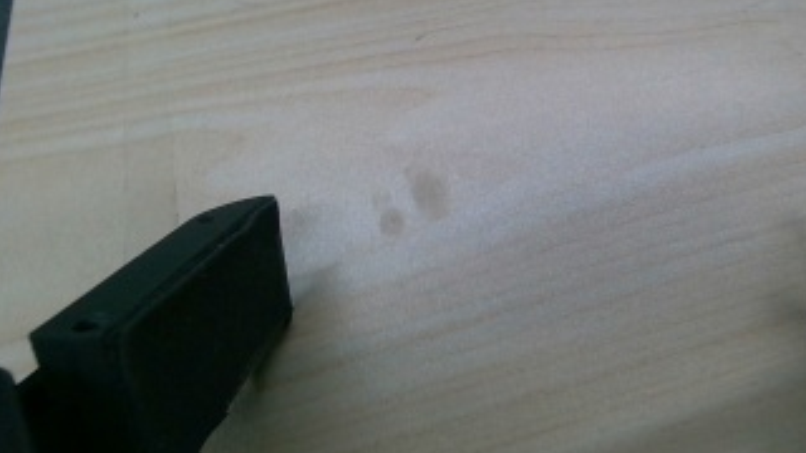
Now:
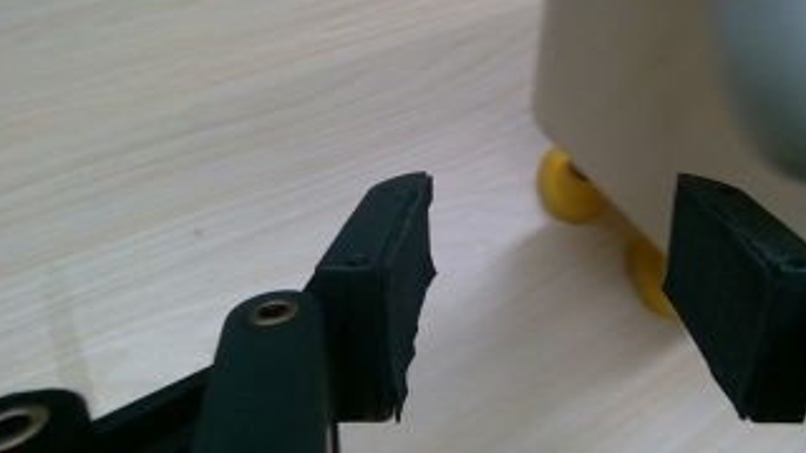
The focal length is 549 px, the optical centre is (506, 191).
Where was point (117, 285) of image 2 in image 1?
[253, 15]
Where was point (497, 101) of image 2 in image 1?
out of view
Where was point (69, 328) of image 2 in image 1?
[160, 73]
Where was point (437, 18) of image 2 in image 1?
out of view
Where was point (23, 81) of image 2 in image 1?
out of view
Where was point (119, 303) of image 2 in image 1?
[253, 47]
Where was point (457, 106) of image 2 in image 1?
out of view
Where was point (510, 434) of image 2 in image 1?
out of view
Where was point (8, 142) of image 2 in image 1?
out of view
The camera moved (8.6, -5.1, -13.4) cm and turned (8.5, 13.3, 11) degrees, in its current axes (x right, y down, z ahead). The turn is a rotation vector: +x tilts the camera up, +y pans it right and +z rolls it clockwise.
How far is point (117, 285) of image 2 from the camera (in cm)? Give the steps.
In image 1: (253, 15)
Lens distortion: small
With the camera's turn undone = (253, 15) rotated by (-8.5, -13.3, -11) degrees = (62, 151)
Disparity in y = 151 − 285 = -134 px
Pixels from centre = 151 − 191 = -40 px
Depth = (focal length × move down − pixels from centre × move ahead) / disparity = (549 × (-5.1) − (-40) × (-13.4)) / (-134) = (-2799.9 − 536) / (-134) = -3335.9 / (-134) = 24.9 cm
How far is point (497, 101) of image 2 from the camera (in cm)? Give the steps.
In image 1: out of view, so can't triangulate
Depth by eye ≈ 34.1 cm
